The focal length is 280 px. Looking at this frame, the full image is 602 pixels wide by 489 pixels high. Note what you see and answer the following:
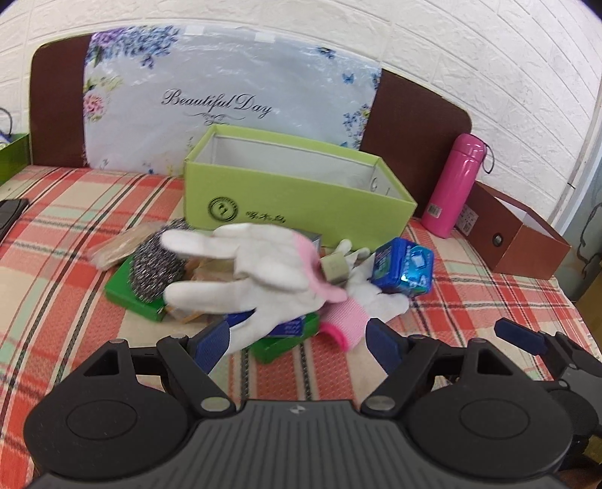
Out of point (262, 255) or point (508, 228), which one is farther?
point (508, 228)

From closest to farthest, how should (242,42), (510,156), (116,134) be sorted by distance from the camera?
(242,42) < (116,134) < (510,156)

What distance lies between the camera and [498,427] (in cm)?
4.1

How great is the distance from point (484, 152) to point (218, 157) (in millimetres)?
466

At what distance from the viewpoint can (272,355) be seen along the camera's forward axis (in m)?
0.210

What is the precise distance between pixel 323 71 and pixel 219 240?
322 millimetres

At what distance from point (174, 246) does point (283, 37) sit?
1.156 feet

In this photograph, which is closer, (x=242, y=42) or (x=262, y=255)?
(x=262, y=255)

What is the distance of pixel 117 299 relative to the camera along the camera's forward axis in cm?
21.3

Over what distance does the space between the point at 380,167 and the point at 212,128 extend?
10.84 inches

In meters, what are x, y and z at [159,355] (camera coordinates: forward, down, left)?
(0.084, 0.035, 0.048)

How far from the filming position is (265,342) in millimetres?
203

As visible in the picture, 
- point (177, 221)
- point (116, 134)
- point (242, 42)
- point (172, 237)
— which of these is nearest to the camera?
point (172, 237)

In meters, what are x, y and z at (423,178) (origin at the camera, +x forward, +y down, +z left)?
(0.486, -0.147, -0.242)

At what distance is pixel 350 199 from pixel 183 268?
198mm

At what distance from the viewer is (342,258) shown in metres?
0.260

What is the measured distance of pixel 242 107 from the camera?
0.383 metres

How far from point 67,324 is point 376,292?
31.5 cm

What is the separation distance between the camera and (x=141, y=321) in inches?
8.55

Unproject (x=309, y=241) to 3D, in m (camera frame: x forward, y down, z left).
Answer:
(0.267, -0.012, -0.011)

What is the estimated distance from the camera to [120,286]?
216mm

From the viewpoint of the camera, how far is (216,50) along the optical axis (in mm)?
320

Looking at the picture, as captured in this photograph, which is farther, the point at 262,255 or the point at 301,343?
the point at 301,343
